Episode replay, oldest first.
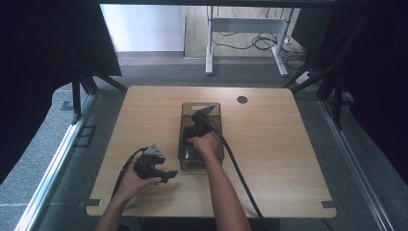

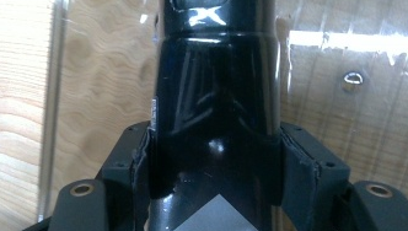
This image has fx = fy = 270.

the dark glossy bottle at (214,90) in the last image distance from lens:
8cm
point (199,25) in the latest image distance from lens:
8cm
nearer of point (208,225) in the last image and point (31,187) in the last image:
point (208,225) in the last image
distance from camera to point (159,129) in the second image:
8cm
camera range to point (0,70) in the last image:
19cm
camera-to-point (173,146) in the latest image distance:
8cm
